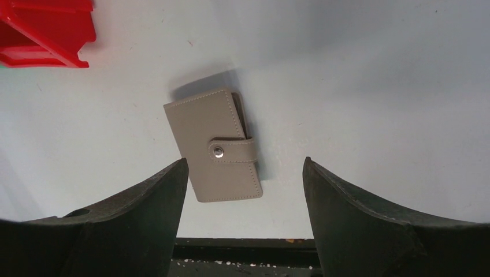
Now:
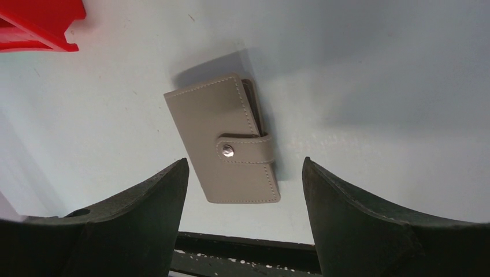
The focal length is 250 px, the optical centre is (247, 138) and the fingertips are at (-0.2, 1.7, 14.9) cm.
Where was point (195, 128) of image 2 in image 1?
[190, 133]
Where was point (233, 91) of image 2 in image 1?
[224, 101]
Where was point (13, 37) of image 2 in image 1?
[30, 54]
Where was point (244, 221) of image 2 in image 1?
[230, 221]
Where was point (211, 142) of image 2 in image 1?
[204, 145]
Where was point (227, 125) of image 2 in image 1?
[218, 130]
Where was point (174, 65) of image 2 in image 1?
[172, 81]
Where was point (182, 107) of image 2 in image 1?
[179, 116]
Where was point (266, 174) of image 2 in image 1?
[250, 172]
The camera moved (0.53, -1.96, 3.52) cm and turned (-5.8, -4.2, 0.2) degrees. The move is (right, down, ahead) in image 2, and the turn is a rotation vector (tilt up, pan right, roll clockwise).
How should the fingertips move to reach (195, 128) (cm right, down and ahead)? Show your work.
Same point in image 1: (190, 133)
Lens distortion: small
Without the rotation = (190, 133) rotated by (5.8, 4.2, -0.2) degrees = (209, 108)
Parallax in y = 108 - 128 = -20 px
Pixels from centre = 108 - 138 = -30 px
Depth = (focal length * move down - pixels from centre * move ahead) / parallax = (250 * (-1.96) - (-30) * 3.52) / (-20) = (-490 - (-105.6)) / (-20) = -384.4 / (-20) = 19.2 cm
Right of the camera = (x - centre x) * depth / focal length = (195 - 247) * 19.2 / 250 = -4.0 cm
Down from the camera = (y - centre y) * depth / focal length = (128 - 138) * 19.2 / 250 = -0.8 cm
Offset = (right, down, depth) - fingertips = (-4.0, -0.8, 19.2) - (-0.2, 1.7, 14.9) = (-3.8, -2.5, 4.3) cm
Is that point where the fingertips would close? no
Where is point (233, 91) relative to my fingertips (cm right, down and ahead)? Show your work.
Same point in image 1: (224, 101)
Lens distortion: small
Without the rotation = (224, 101) rotated by (5.8, 4.2, -0.2) degrees = (242, 75)
Parallax in y = 75 - 91 = -16 px
Pixels from centre = 75 - 138 = -63 px
Depth = (focal length * move down - pixels from centre * move ahead) / parallax = (250 * (-1.96) - (-63) * 3.52) / (-16) = (-490 - (-221.76)) / (-16) = -268.24 / (-16) = 16.8 cm
Right of the camera = (x - centre x) * depth / focal length = (233 - 247) * 16.8 / 250 = -0.9 cm
Down from the camera = (y - centre y) * depth / focal length = (91 - 138) * 16.8 / 250 = -3.2 cm
Offset = (right, down, depth) - fingertips = (-0.9, -3.2, 16.8) - (-0.2, 1.7, 14.9) = (-0.7, -4.9, 1.9) cm
Is that point where the fingertips would close? no
